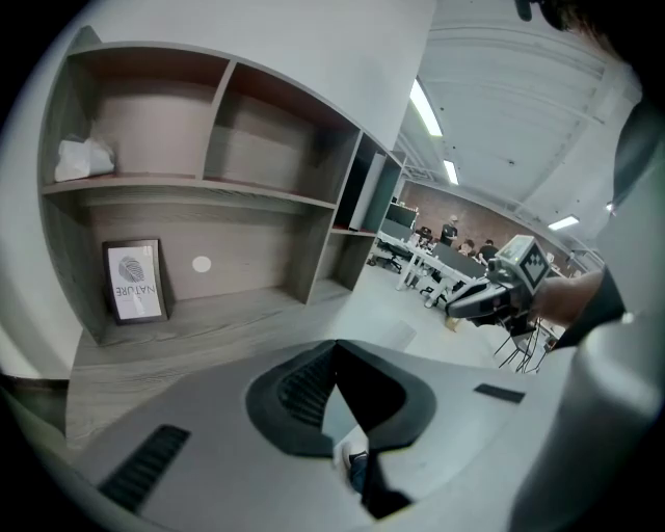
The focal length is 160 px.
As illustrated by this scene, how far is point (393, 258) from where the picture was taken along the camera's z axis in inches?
139.90

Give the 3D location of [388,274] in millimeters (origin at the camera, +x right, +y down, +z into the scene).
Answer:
(1089, 211, 3055)

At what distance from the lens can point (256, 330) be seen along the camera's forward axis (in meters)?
0.372

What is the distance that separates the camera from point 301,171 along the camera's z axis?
415mm

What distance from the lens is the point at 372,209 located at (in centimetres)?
59.4

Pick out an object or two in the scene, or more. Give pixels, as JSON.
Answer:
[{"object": "white wall", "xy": [342, 52]}]

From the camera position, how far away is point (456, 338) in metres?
1.751

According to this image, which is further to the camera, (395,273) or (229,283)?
(395,273)

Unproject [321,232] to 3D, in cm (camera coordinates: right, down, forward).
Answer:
(-3.6, -9.3, 44.2)

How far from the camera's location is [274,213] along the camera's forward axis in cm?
43.1

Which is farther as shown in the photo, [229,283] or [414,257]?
[414,257]

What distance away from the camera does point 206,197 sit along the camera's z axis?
283 mm

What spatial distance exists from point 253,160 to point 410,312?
2365mm

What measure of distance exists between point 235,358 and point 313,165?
554 mm

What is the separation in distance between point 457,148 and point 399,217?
6.473 ft

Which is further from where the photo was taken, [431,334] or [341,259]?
[431,334]

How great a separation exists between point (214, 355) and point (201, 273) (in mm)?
230

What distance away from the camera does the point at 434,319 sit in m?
2.052
